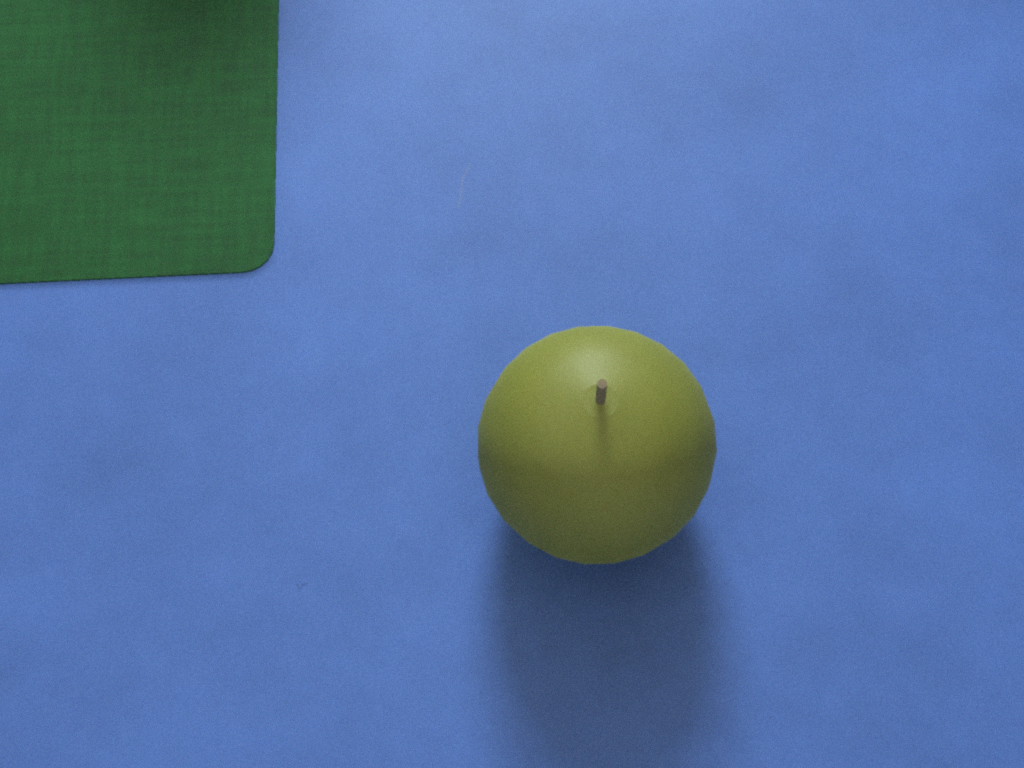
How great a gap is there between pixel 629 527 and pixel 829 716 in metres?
0.078

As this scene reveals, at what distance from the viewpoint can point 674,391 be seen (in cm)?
39.8

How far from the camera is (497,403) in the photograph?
1.329 feet

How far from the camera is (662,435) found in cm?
39.2

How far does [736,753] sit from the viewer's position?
0.414 m

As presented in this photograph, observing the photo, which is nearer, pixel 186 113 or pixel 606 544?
pixel 606 544

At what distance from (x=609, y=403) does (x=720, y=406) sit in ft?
0.237

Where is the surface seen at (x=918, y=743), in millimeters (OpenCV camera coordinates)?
(107, 94, 414)

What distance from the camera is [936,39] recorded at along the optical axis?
506 mm

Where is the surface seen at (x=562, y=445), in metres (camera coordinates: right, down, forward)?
(0.012, 0.015, 0.390)

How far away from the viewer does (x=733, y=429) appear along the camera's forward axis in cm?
45.1

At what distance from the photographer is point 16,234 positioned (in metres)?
0.480

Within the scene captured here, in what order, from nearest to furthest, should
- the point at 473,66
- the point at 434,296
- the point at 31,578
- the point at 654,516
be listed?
the point at 654,516
the point at 31,578
the point at 434,296
the point at 473,66

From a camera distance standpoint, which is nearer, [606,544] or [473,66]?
[606,544]

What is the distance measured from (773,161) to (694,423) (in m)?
0.124

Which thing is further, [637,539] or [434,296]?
[434,296]

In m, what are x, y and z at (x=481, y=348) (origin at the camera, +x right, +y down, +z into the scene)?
(-0.009, -0.010, 0.463)

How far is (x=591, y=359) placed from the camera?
39.8 centimetres

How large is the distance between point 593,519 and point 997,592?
121mm

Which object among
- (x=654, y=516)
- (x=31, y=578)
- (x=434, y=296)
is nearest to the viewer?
(x=654, y=516)

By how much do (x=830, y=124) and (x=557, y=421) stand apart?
162 millimetres

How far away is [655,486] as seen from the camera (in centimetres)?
39.2

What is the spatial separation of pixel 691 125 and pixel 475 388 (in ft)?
0.367
